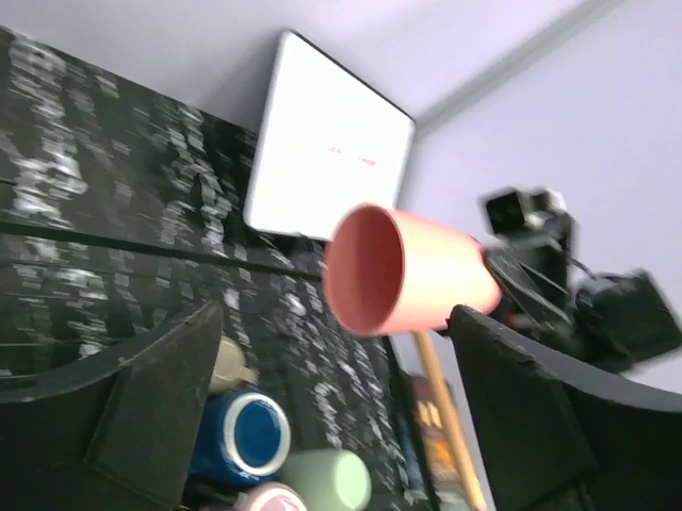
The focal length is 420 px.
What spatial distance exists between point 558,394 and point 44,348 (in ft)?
1.407

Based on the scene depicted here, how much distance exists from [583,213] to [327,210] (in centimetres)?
45.8

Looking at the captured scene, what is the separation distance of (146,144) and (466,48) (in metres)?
0.584

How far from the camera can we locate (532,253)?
30.0cm

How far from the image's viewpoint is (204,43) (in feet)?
1.920

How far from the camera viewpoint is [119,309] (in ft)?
1.444

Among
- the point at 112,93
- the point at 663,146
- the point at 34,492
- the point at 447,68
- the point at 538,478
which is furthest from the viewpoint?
the point at 447,68

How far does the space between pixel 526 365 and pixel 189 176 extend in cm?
59.9

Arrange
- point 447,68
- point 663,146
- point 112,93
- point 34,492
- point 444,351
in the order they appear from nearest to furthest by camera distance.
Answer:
point 34,492, point 112,93, point 663,146, point 447,68, point 444,351

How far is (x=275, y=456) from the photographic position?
0.379 m

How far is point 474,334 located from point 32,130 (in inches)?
20.81

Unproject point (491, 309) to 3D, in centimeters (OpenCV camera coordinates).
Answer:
(10.2, 3.4, 28.4)

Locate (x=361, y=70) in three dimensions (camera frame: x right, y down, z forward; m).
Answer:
(0.034, -0.334, 0.732)

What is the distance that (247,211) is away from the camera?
0.616 m

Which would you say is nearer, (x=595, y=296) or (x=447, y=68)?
(x=595, y=296)

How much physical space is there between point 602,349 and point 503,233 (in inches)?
5.18

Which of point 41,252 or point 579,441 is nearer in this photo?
point 579,441

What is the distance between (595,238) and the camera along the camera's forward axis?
724mm

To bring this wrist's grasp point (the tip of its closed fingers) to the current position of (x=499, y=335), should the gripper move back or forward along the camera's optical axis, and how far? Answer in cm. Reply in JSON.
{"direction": "back", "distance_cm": 3.9}

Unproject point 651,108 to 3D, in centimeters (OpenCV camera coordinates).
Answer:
(51.6, -25.3, 68.6)

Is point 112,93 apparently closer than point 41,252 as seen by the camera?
No

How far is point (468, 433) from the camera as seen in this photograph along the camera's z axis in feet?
2.686

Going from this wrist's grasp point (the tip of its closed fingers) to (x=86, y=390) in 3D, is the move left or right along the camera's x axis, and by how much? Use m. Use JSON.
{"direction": "left", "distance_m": 0.042}

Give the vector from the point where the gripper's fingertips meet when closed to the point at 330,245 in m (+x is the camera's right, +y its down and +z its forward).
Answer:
(-0.005, -0.028, 0.105)

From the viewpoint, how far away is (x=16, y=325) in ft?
1.188

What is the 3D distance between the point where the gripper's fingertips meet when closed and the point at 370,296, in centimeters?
11.3

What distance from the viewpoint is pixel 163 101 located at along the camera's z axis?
0.636m
